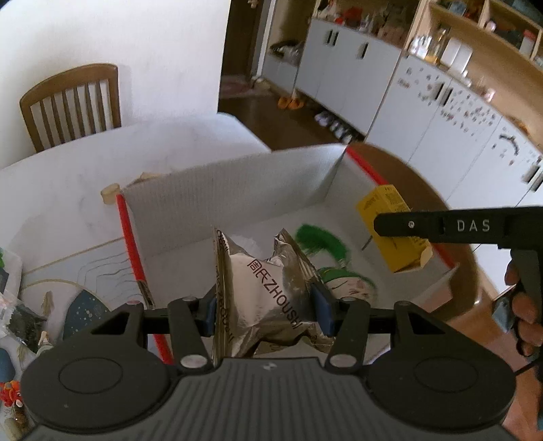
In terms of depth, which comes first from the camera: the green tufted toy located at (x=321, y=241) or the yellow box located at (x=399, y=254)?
The yellow box.

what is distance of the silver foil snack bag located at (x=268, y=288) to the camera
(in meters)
Roughly 0.128 m from the viewpoint.

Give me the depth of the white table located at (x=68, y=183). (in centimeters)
It's about 32.8 cm away.

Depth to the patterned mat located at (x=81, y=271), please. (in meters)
Around 0.250 m.

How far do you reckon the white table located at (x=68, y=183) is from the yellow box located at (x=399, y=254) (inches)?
Just about 18.9 in.

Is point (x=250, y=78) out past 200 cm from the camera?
yes

